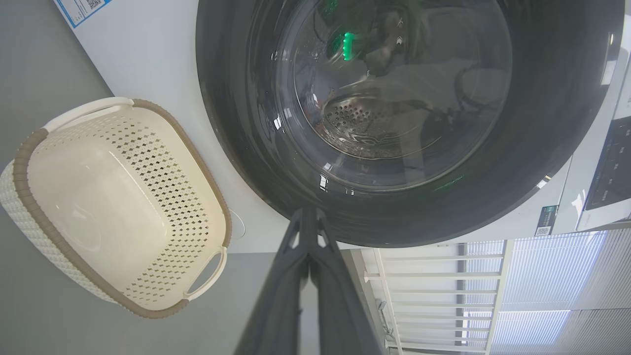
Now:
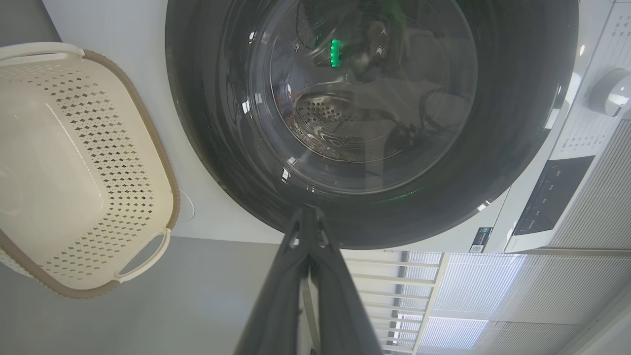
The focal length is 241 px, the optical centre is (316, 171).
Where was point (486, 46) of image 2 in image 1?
[513, 13]
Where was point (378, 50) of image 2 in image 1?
[398, 41]
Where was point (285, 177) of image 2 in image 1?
[323, 184]
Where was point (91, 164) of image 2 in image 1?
[152, 198]
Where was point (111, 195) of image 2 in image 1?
[172, 223]
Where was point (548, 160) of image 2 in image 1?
[613, 120]
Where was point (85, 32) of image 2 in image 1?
[131, 83]
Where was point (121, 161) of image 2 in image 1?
[177, 192]
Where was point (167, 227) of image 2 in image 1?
[223, 245]
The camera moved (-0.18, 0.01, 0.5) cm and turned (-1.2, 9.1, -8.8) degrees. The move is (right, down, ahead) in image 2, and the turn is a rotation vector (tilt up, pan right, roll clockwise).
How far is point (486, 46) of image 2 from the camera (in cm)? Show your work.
In image 1: (513, 13)
Lens distortion: too large to triangulate
Estimated depth ≈ 24.7 cm
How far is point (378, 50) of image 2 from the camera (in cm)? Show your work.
In image 1: (398, 41)
Lens distortion: small
Without the rotation = (398, 41) rotated by (1.2, -9.1, 8.8) degrees = (376, 51)
Disparity in x = 376 - 378 = -2 px, too small to triangulate
Estimated depth ≈ 28.9 cm
